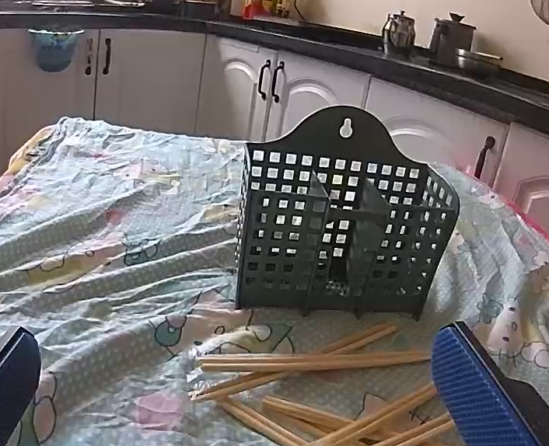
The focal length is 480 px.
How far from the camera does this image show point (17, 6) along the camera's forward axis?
1383 mm

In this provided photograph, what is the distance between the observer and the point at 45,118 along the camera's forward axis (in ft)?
4.826

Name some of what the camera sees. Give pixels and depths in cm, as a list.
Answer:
- pale blue cartoon cloth [89,270]: 40.3 cm
- dark green perforated utensil basket [345,231]: 38.6 cm

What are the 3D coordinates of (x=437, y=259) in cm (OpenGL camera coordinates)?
(14.2, -3.2, -40.0)

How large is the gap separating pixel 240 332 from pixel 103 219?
0.217 meters

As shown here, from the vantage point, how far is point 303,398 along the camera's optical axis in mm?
311

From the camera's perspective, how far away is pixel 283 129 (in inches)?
56.29

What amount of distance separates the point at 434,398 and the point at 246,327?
0.514 ft

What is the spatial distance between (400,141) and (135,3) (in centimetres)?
136.9

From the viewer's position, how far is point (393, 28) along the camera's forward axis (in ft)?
4.554

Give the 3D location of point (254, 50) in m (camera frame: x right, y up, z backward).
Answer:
(-0.058, 0.555, -1.480)

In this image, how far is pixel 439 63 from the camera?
1.365m

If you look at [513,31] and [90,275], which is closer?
[90,275]

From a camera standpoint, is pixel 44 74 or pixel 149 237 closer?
pixel 149 237

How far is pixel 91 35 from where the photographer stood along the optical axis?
1.437 metres

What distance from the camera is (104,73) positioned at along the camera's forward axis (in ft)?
4.997

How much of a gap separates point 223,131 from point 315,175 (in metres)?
1.326

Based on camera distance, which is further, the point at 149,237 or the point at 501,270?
the point at 501,270
